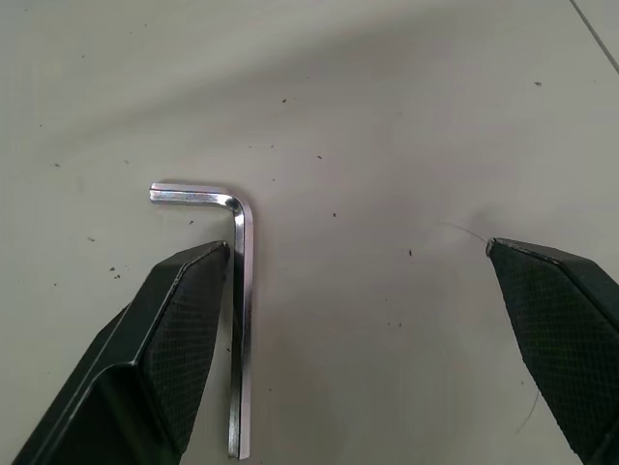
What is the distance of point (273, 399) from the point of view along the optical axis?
0.10 metres

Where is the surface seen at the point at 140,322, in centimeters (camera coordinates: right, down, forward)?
(-2.7, 1.5, 6.2)

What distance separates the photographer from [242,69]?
0.12 m

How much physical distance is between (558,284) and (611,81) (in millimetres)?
108

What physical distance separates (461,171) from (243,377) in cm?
8.9

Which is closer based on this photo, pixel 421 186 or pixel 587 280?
pixel 587 280

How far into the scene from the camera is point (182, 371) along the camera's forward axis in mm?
69

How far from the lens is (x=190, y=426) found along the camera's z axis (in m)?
0.07

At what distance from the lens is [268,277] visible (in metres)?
0.11

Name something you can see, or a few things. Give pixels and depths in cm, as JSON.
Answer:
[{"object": "table", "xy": [387, 116], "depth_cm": 12.2}, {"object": "loose hex key", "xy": [239, 320], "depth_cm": 10.3}]

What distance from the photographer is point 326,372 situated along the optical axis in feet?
0.34

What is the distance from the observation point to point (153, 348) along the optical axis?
61 millimetres

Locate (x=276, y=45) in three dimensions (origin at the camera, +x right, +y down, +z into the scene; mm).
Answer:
(-9, -62, 125)

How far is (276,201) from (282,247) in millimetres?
14

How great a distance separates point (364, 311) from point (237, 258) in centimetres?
3.9

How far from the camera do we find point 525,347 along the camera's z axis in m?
0.09

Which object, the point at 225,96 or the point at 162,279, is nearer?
the point at 162,279
